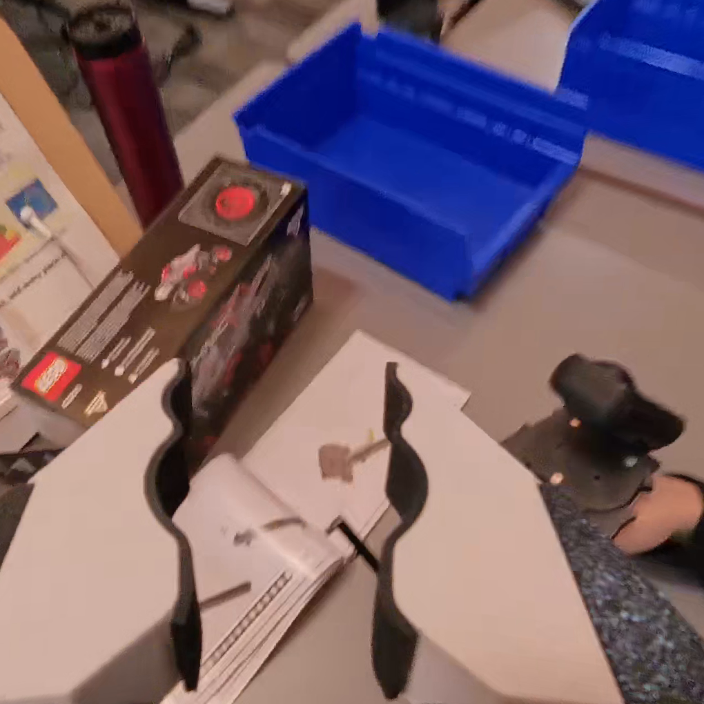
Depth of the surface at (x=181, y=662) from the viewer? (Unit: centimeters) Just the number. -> 6.6
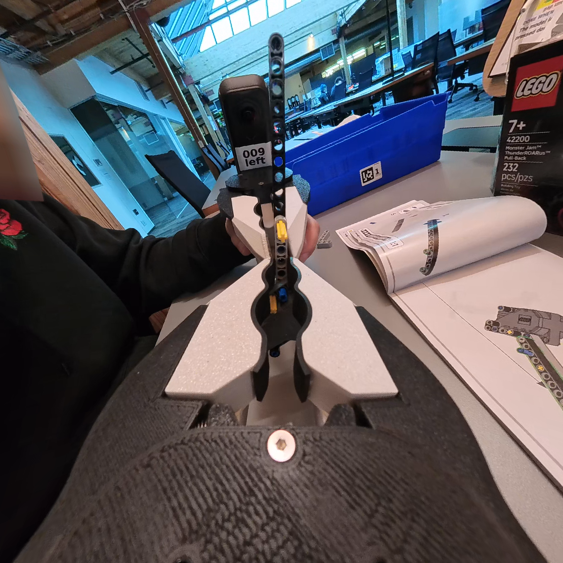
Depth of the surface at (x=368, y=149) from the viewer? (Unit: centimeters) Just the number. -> 40.8
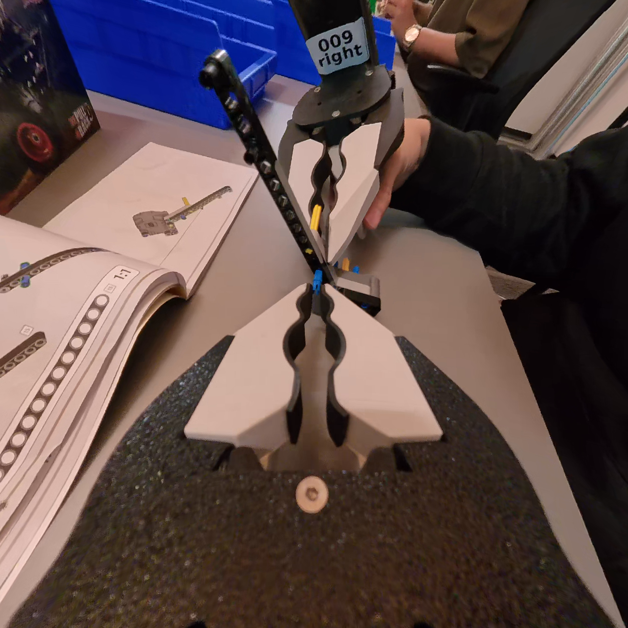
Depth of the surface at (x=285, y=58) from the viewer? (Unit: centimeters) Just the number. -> 52.9
